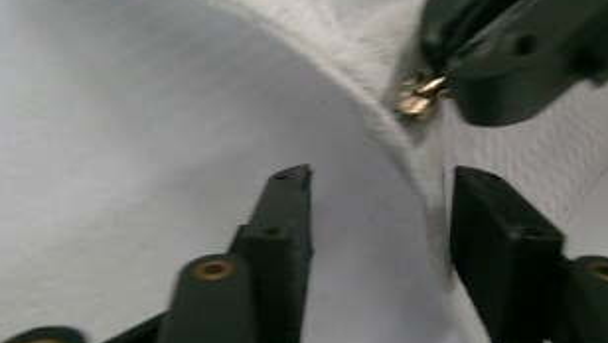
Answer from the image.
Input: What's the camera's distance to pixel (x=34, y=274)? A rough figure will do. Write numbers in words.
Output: Four inches
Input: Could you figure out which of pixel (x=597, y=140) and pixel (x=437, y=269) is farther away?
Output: Pixel (x=597, y=140)
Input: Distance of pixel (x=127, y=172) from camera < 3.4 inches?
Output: No
